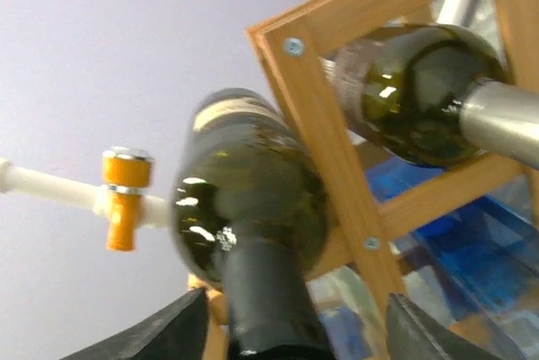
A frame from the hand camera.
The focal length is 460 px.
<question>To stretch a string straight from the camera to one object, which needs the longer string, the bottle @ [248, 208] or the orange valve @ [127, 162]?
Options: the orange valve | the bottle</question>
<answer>the orange valve</answer>
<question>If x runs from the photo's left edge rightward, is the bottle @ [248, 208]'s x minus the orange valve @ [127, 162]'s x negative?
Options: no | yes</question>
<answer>no</answer>
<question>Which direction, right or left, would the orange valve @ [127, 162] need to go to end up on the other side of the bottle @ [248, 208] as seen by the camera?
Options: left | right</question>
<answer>right</answer>
